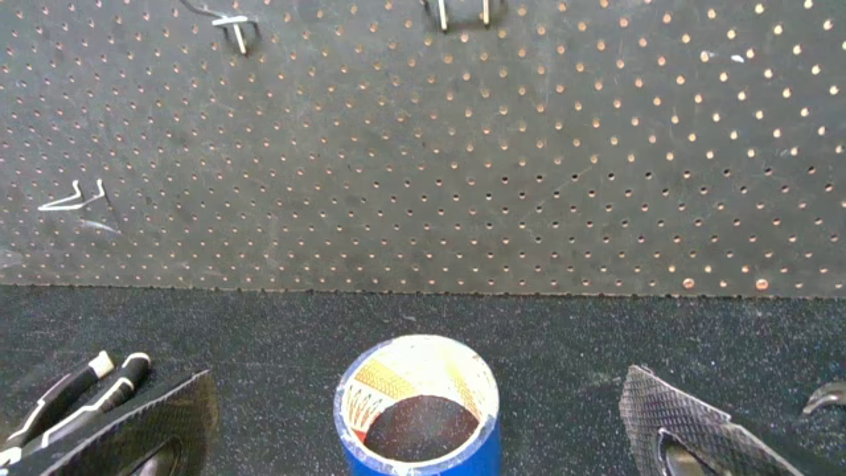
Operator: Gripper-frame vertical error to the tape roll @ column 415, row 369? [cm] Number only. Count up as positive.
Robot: -12.8
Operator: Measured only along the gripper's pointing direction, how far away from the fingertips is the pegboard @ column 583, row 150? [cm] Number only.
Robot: 23.1
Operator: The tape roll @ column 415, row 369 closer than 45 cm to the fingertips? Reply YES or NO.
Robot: YES
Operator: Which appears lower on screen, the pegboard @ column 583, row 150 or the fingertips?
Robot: the fingertips
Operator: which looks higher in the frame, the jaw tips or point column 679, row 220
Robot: point column 679, row 220
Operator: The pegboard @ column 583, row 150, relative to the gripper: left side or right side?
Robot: right
